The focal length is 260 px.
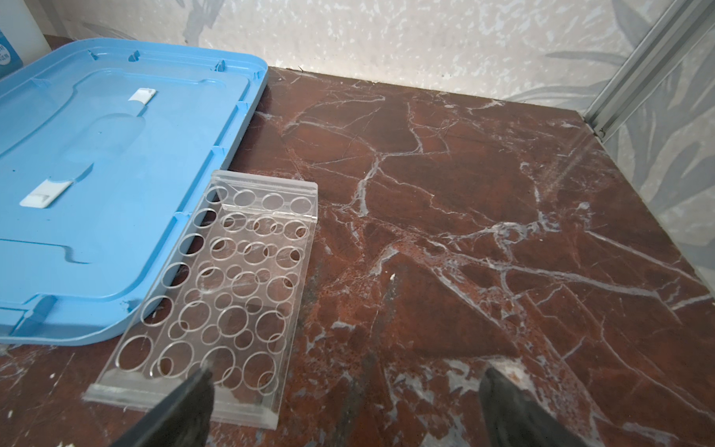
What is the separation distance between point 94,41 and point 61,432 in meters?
0.410

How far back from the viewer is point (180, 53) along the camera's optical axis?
0.332 metres

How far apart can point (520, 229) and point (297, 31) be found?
1.197 ft

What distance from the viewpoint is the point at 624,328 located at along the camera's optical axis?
0.191 m

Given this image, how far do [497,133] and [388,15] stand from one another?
0.200 metres

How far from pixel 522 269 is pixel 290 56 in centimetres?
39.2

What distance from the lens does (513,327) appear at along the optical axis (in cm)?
18.1

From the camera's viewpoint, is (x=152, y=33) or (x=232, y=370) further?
(x=152, y=33)

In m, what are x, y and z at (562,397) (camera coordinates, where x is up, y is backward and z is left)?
(-0.094, -0.159, -0.118)

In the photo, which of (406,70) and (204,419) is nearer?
(204,419)

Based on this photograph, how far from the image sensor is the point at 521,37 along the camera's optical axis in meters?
0.360

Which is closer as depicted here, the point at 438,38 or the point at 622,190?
the point at 622,190

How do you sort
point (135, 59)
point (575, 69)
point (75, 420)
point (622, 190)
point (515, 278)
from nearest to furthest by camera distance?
point (75, 420)
point (515, 278)
point (622, 190)
point (135, 59)
point (575, 69)

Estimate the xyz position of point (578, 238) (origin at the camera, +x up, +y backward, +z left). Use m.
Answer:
(-0.013, -0.236, -0.187)

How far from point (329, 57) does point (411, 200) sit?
0.890 ft

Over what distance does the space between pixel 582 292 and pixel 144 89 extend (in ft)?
1.475

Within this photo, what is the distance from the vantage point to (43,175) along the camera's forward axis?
0.656 feet

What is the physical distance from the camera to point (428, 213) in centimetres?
23.3

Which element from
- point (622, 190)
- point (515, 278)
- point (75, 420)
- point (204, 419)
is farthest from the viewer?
point (622, 190)

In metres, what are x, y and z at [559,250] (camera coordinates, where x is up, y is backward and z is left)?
(-0.021, -0.226, -0.163)

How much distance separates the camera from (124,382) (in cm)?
10.7

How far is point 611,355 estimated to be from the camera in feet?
0.585

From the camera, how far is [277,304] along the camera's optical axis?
0.539ft
